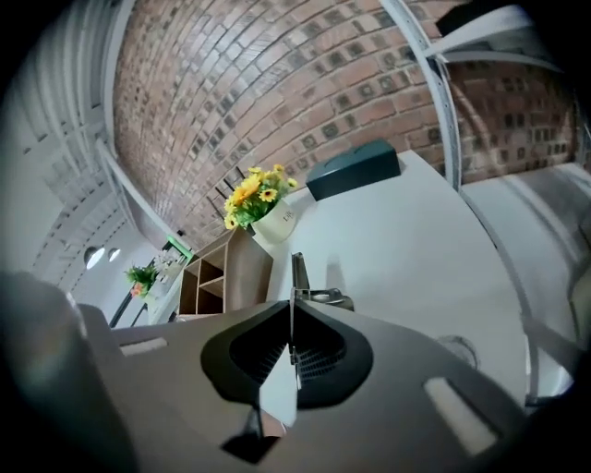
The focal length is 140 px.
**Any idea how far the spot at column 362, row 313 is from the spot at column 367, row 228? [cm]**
14.0cm

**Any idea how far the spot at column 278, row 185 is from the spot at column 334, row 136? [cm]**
25.1cm

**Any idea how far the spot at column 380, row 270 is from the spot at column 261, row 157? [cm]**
54.9cm

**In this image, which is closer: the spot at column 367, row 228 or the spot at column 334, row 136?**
the spot at column 367, row 228

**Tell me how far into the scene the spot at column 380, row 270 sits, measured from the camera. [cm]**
16.1cm

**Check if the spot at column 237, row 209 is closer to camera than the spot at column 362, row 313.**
nope

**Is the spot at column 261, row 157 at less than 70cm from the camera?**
yep

